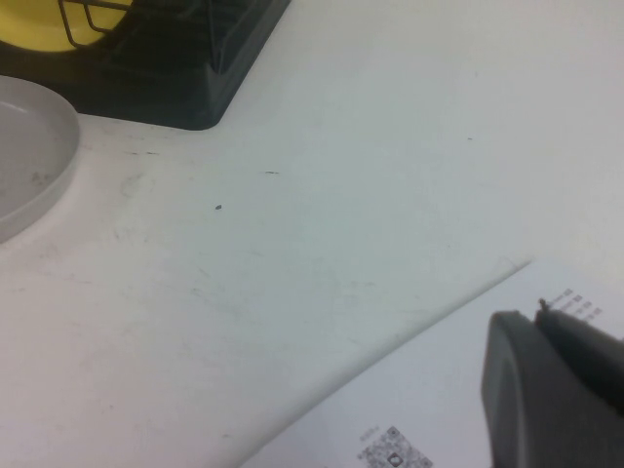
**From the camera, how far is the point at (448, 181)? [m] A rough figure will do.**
0.36 m

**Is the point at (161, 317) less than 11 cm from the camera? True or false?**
false

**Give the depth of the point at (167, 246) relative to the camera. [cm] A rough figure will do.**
30 cm

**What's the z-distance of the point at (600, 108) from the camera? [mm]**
435 mm

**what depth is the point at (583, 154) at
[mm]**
385 mm

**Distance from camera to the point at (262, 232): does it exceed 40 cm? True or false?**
false

